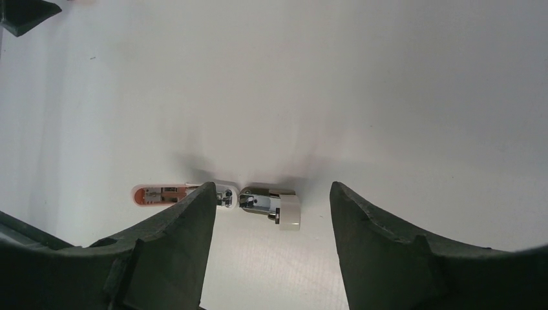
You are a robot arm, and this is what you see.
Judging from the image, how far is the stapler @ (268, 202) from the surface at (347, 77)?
Best guess: 5.5 in.
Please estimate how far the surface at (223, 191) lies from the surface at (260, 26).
7.2 in
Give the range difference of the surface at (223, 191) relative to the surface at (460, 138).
Looks like 3.4 in.
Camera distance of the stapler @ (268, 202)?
10.7 in from the camera.
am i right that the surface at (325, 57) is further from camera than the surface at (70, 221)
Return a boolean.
false
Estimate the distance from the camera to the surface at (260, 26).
Estimated at 11.7 in.
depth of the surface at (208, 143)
Maybe 12.8 in.
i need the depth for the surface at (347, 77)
I'd say 10.1 in.
